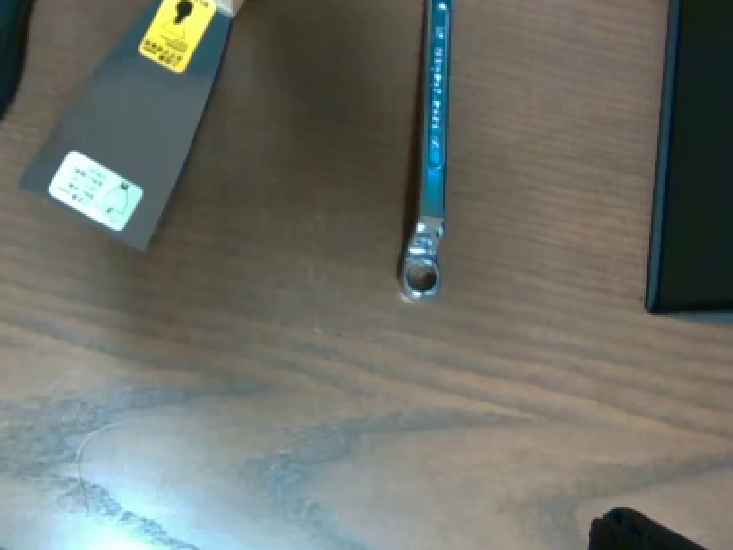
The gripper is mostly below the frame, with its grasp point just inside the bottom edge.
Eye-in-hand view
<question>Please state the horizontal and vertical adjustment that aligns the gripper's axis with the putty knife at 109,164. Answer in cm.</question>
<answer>6.3 cm to the left and 2.2 cm up</answer>
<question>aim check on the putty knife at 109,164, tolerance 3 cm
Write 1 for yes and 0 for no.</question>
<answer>0</answer>
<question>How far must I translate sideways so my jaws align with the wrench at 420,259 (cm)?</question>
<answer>5.2 cm to the right</answer>
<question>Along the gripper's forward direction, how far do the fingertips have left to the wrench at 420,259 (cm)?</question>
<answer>15.4 cm</answer>
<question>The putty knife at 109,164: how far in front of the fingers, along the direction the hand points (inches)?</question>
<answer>6.2 in</answer>
